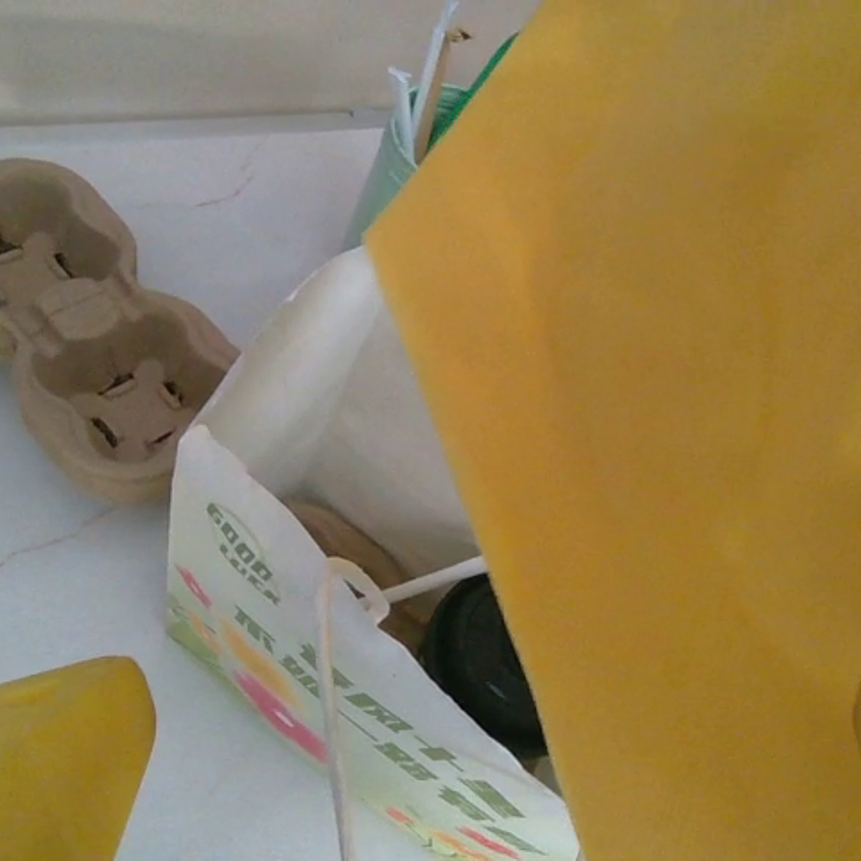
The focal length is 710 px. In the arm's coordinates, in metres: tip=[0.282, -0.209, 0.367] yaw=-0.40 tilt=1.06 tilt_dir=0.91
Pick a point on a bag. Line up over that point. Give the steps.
Bag: at (443, 781)
Spot straight below the gripper: (224, 822)
Gap right in the picture: about 0.050 m
Gap up in the picture: about 0.005 m
Picture right, in the arm's axes = (cos(yaw), sin(yaw)) = (cos(-0.40), sin(-0.40)) = (0.921, -0.389)
Picture up, in the arm's axes = (-sin(yaw), cos(yaw)) = (0.389, 0.921)
Move = gap right * picture right + gap up * picture up = 0.050 * (0.921, -0.389) + 0.005 * (0.389, 0.921) = (0.048, -0.015) m
Goal = tip + move = (0.282, -0.209) + (0.048, -0.015) = (0.330, -0.224) m
Distance to move = sqrt(0.048^2 + (-0.015)^2) = 0.050 m
Lined up already (within 0.02 m)? 0.050 >= 0.02, so no
